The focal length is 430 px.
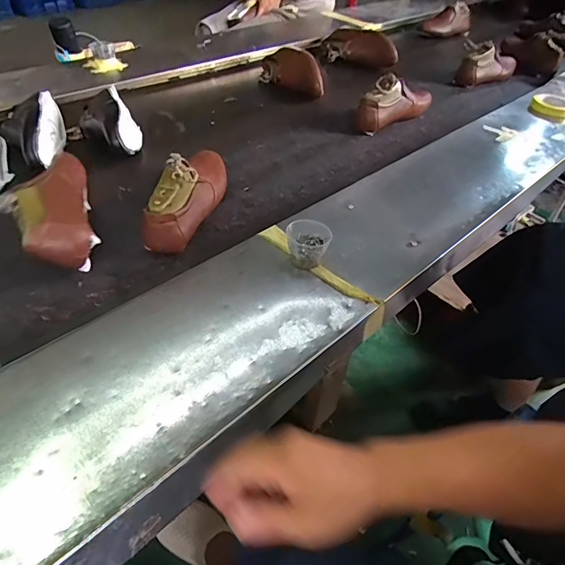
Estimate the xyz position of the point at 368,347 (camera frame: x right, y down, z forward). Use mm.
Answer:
(283, 212, 1424)

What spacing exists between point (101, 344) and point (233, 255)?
224 mm

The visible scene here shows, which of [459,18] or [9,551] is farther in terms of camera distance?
[459,18]

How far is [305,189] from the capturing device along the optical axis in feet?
2.824

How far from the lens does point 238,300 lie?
57.6 cm

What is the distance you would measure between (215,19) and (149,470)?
177.3 centimetres

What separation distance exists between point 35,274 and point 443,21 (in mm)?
1842

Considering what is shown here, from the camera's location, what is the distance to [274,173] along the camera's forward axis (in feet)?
2.964

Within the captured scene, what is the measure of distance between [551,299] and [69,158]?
0.945 meters

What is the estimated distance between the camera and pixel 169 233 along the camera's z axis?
66.6cm

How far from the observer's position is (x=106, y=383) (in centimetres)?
47.4

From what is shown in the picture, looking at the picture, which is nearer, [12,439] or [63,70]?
[12,439]

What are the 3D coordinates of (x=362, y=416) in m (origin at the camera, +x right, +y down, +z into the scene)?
(0.250, 0.421, 1.362)

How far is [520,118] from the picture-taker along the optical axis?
1103 mm

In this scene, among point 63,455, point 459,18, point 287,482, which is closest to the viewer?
point 287,482

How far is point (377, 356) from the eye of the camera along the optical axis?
1.409 m

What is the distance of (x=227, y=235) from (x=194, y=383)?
30.9cm

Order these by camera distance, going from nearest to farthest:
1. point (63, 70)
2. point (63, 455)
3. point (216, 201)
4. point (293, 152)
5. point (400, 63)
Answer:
1. point (63, 455)
2. point (216, 201)
3. point (293, 152)
4. point (63, 70)
5. point (400, 63)

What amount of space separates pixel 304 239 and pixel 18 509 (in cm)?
45.6

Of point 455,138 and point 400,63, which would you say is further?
point 400,63

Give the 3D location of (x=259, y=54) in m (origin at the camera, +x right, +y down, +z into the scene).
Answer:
(-0.074, -0.716, 1.361)

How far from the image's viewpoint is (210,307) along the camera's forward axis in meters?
0.564

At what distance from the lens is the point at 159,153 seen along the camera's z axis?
959 millimetres
